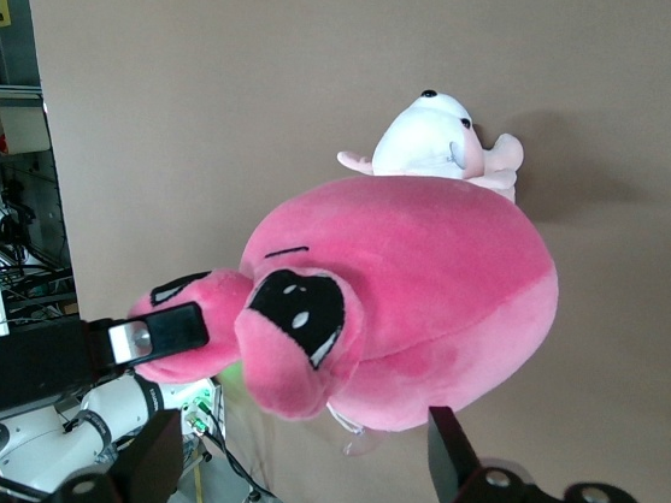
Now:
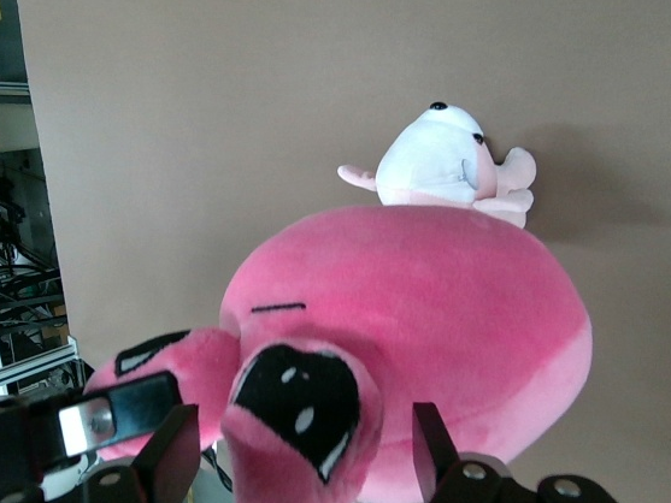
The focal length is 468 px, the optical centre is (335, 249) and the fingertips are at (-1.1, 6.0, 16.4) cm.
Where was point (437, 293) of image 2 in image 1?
[417, 237]
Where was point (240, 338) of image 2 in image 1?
[254, 278]
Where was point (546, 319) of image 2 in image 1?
[511, 264]
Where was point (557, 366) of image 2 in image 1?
[520, 303]
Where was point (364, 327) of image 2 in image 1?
[355, 262]
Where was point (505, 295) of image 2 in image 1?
[475, 242]
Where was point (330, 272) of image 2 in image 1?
[330, 222]
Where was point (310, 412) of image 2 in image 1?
[305, 315]
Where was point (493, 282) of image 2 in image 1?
[466, 231]
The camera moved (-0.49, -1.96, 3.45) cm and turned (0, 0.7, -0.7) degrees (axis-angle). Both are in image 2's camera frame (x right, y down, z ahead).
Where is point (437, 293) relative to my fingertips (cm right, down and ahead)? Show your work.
Same point in image 1: (417, 237)
Lens distortion: small
Corrected for the turn = (417, 237) rotated by (0, -0.7, 0.7) degrees = (411, 238)
Parallax in y = 238 - 293 = -55 px
Pixels from centre = 238 - 249 = -11 px
Depth = (focal length * move down - pixels from centre * move ahead) / parallax = (468 * (-1.96) - (-11) * 3.45) / (-55) = (-917.28 - (-37.95)) / (-55) = -879.33 / (-55) = 16.0 cm
Right of the camera = (x - centre x) * depth / focal length = (437 - 335) * 16.0 / 468 = 3.5 cm
Down from the camera = (y - centre y) * depth / focal length = (293 - 249) * 16.0 / 468 = 1.5 cm
From the fingertips = (right, down, depth) - fingertips = (3.5, 1.5, 16.0) - (-1.1, 6.0, 16.4) = (4.6, -4.5, -0.4) cm
Between the fingers? no
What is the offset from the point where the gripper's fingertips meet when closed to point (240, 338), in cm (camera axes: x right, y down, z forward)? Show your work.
Same point in image 1: (254, 278)
Lens distortion: small
Corrected for the turn = (254, 278) rotated by (0, -0.7, 0.7) degrees = (248, 277)
Parallax in y = 277 - 338 = -61 px
Pixels from centre = 277 - 249 = 28 px
Depth = (focal length * move down - pixels from centre * move ahead) / parallax = (468 * (-1.96) - 28 * 3.45) / (-61) = (-917.28 - 96.6) / (-61) = -1013.88 / (-61) = 16.6 cm
Right of the camera = (x - centre x) * depth / focal length = (240 - 335) * 16.6 / 468 = -3.4 cm
Down from the camera = (y - centre y) * depth / focal length = (338 - 249) * 16.6 / 468 = 3.2 cm
From the fingertips = (right, down, depth) - fingertips = (-3.4, 3.2, 16.6) - (-1.1, 6.0, 16.4) = (-2.3, -2.8, 0.2) cm
Between the fingers? no
